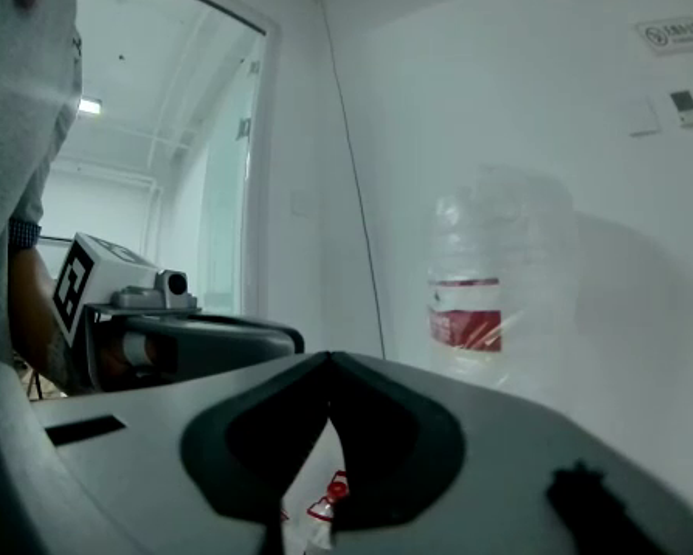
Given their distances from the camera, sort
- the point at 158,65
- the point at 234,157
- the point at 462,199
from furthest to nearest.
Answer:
the point at 158,65 > the point at 234,157 > the point at 462,199

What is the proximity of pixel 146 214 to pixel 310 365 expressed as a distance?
14.531 feet

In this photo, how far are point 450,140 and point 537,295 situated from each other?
0.478 metres

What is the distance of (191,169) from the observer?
8.163 feet

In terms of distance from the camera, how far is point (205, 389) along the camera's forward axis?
67 millimetres

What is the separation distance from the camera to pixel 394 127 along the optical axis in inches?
24.96

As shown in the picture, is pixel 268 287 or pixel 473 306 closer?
pixel 473 306

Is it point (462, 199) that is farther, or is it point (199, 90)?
point (199, 90)

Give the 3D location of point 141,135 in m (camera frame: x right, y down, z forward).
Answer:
(-2.886, -1.865, 2.194)

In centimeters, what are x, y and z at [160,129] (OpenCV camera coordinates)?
(-259.1, -194.6, 225.0)

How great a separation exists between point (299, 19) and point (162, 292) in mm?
1549

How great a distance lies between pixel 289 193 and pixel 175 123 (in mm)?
3091

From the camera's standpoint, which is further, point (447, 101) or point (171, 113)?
point (171, 113)

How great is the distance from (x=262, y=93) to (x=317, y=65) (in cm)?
42.0

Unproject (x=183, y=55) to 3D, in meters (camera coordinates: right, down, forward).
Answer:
(-1.719, -2.260, 1.426)

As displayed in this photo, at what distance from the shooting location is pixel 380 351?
681 mm

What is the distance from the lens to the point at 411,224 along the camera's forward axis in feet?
2.017

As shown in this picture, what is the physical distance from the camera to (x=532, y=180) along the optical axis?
0.836 ft

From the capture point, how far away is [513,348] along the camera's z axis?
0.272m

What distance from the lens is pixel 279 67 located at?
72.8 centimetres

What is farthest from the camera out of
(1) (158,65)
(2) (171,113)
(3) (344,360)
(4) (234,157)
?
(2) (171,113)

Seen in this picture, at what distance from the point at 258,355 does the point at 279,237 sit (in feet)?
2.189

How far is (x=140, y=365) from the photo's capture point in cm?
11.2
